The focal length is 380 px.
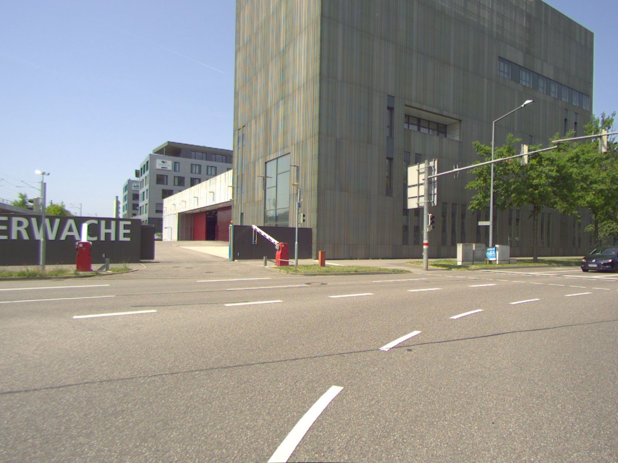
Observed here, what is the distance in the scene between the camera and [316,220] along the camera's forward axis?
27.0 m

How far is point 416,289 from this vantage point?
1134 cm

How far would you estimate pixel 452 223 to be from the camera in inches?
1366

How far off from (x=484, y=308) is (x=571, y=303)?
2349 mm

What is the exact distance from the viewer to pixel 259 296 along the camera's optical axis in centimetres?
992

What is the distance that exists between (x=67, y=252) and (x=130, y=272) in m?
5.46

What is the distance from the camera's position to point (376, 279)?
14446 millimetres

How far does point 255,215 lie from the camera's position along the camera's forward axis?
36.0 meters

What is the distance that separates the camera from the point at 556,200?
3237 centimetres

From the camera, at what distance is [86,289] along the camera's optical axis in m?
11.3

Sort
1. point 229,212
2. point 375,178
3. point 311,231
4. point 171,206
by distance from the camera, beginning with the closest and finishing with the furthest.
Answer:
point 311,231
point 375,178
point 229,212
point 171,206

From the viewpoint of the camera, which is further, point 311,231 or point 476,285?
point 311,231

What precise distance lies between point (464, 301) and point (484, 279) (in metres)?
6.24

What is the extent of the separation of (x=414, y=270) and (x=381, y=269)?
1644mm

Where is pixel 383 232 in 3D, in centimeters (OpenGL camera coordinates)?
(596, -5, -3021)

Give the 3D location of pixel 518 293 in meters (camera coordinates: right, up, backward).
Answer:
(5.78, -1.65, -10.46)

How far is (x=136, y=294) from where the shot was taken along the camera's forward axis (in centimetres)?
1020

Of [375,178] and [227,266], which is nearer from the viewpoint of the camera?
[227,266]

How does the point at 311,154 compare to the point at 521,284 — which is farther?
the point at 311,154

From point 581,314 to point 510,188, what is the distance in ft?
74.8

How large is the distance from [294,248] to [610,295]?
14546 mm

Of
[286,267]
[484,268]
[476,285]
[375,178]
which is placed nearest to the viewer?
[476,285]

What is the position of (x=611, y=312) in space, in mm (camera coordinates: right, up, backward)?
(6261, -1607, -7805)
